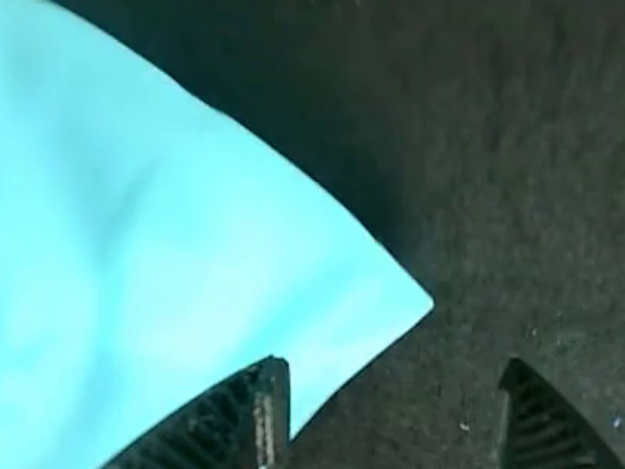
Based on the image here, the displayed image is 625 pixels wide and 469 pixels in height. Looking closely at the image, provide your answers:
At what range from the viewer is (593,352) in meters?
0.156

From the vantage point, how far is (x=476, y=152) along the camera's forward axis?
14.1cm

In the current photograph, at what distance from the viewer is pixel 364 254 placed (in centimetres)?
14.0

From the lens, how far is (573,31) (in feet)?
0.430

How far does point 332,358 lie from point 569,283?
0.181 feet

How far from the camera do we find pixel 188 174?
0.138 metres

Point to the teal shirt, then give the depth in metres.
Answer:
(55, 219), 0.145 metres

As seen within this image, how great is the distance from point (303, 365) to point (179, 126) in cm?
5.5

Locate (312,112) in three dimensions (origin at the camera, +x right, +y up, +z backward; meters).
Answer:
(0.000, 0.025, -0.141)

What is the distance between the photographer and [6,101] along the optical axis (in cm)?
14.2

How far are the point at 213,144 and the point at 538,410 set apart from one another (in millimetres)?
78

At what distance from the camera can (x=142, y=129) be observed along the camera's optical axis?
137 millimetres

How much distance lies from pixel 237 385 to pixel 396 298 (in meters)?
0.039

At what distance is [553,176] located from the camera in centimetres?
14.2

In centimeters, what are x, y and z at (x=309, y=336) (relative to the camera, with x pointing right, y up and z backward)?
(-0.1, -2.1, -14.2)
